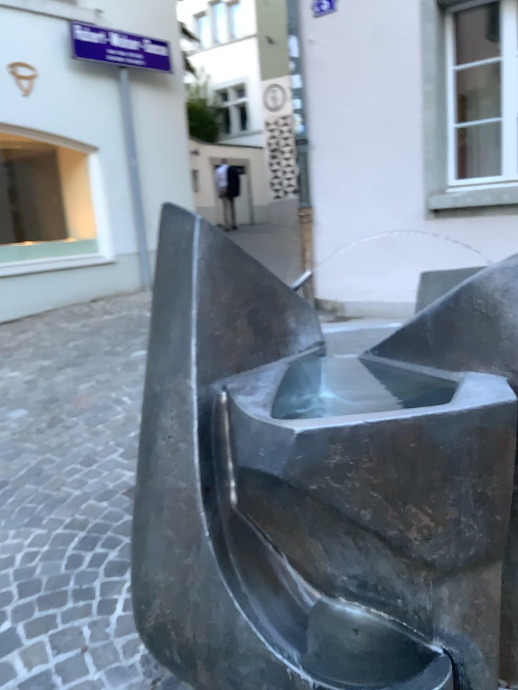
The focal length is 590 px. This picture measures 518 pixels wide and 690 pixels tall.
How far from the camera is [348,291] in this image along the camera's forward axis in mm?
4840

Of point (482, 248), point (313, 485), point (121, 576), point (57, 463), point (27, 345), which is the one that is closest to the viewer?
point (313, 485)

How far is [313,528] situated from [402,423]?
0.29 metres

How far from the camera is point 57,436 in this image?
302cm

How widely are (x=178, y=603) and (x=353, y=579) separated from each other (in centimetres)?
39

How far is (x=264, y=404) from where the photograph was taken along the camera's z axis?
1.30m

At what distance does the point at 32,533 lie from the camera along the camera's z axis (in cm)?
223

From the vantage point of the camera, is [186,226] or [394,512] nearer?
[394,512]

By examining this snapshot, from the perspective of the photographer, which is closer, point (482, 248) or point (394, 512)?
point (394, 512)

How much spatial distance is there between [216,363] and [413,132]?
364cm

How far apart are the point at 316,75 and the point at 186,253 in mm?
3934

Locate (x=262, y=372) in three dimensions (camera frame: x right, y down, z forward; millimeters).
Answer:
(9, 83, 1415)

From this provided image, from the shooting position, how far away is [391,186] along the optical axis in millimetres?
4523

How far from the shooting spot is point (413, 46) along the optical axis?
4246 mm

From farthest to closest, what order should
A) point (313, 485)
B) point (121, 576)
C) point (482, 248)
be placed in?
point (482, 248), point (121, 576), point (313, 485)

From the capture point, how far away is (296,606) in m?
1.35

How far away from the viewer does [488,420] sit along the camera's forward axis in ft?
3.44

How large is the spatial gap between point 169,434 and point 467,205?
353cm

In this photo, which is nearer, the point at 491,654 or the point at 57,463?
the point at 491,654

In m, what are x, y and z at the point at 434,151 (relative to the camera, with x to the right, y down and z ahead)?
(1.29, -1.37, 4.30)

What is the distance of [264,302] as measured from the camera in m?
1.48

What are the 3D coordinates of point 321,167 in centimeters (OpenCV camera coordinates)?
(52, -141, 484)

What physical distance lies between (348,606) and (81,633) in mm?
848
